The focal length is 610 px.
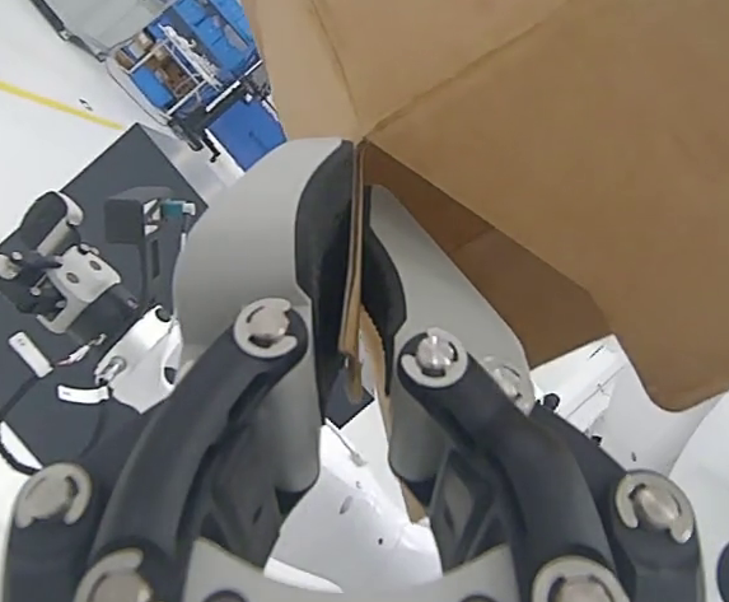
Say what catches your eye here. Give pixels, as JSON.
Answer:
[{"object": "carton", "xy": [576, 27]}]

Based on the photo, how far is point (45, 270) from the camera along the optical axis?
1.553 feet

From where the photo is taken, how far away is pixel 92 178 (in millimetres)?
1176

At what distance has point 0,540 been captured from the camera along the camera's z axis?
0.58m

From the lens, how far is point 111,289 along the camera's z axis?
496 mm

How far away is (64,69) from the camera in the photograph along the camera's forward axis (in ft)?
15.04

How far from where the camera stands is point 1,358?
49.04 inches
